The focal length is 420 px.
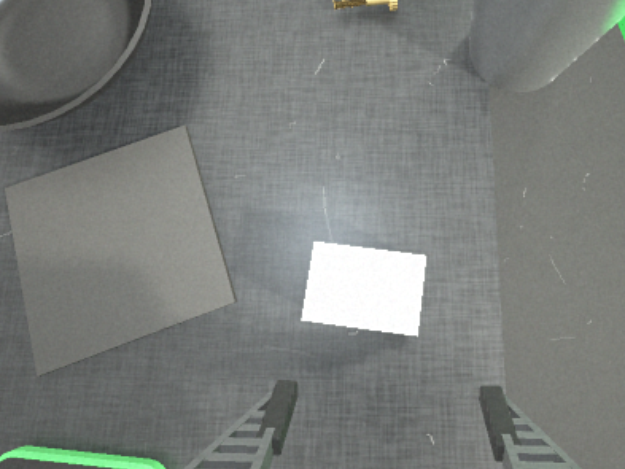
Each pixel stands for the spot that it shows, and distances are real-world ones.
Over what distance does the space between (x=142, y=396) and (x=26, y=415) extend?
0.168ft

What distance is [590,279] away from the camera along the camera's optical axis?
0.17m

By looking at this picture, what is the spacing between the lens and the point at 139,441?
20.4 centimetres

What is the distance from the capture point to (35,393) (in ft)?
0.71

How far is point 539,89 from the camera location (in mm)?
186

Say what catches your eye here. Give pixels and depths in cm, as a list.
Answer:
- bolt [371,0]: 20.1 cm
- tile [116,250]: 21.4 cm
- block [364,288]: 15.7 cm

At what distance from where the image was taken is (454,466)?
0.17 meters

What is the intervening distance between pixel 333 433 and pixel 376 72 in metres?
0.17

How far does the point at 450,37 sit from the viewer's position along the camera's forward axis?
19.8 centimetres

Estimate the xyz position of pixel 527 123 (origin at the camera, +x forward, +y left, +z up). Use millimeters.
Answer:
(185, -106, 55)

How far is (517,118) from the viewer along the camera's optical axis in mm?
187

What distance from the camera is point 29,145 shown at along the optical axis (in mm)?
235

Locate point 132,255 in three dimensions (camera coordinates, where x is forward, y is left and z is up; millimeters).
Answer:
(213, 79, -8)
